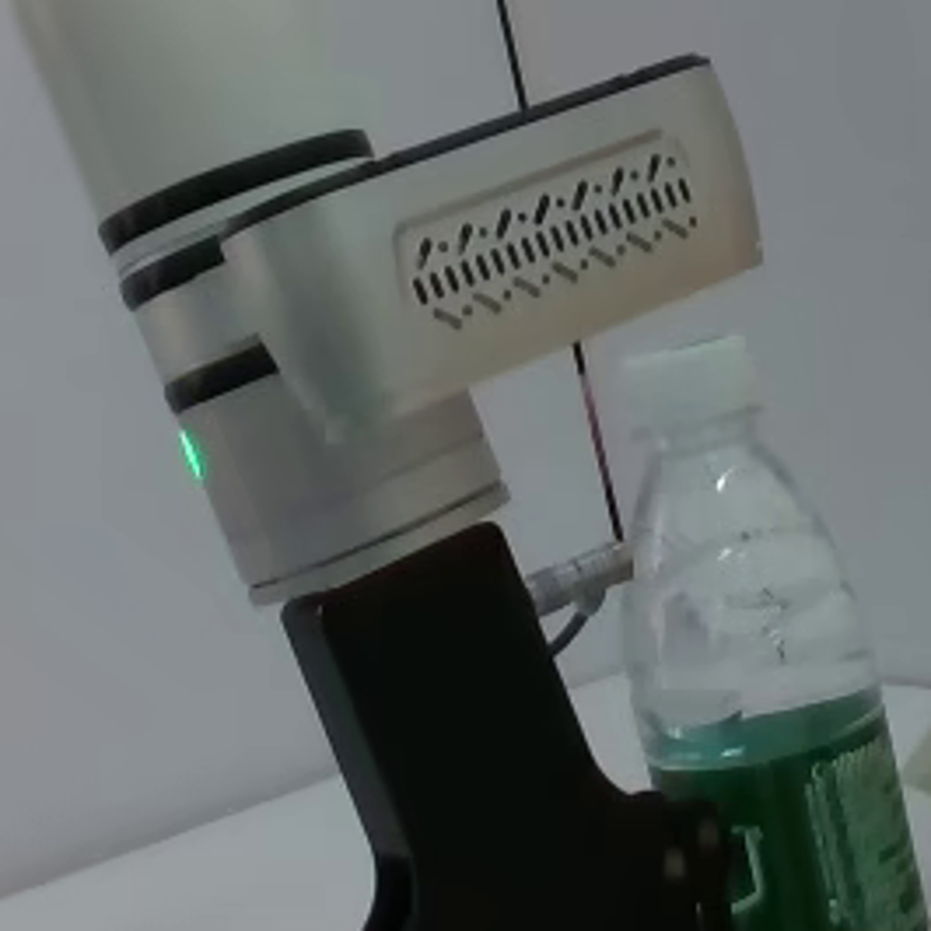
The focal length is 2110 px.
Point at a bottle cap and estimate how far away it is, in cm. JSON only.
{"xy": [687, 383], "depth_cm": 49.9}
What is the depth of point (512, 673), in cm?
41.1
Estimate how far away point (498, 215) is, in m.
0.392
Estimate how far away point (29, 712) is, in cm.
87.1
